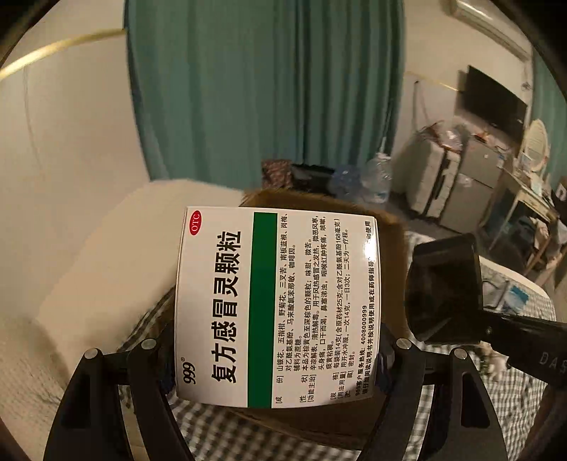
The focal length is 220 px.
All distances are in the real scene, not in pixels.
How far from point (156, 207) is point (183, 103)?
1.626 feet

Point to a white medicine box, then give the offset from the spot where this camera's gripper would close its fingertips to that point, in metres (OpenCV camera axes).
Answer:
(276,305), offset (0.001, -0.012, -0.053)

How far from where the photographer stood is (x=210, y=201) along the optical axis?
0.566 metres

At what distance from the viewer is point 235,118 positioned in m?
1.020

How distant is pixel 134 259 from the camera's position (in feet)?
1.369

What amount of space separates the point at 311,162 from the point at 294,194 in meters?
1.939

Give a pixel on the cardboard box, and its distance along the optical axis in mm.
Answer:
[390, 231], 269 mm

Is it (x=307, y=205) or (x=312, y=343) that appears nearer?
(x=312, y=343)

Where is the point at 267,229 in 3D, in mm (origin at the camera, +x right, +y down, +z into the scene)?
(-3, -5, 85)

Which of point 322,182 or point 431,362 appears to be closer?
point 431,362

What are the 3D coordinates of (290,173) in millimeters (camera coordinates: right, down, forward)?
(123, -559, 1709)

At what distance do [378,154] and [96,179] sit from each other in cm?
158.1

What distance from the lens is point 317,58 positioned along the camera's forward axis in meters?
1.354

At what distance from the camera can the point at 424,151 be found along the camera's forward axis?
124.7cm

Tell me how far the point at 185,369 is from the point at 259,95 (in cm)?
156.8

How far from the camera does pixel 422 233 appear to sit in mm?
1377

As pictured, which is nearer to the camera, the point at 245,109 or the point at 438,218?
the point at 245,109

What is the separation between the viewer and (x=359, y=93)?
4.748 feet

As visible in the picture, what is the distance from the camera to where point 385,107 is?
4.669ft
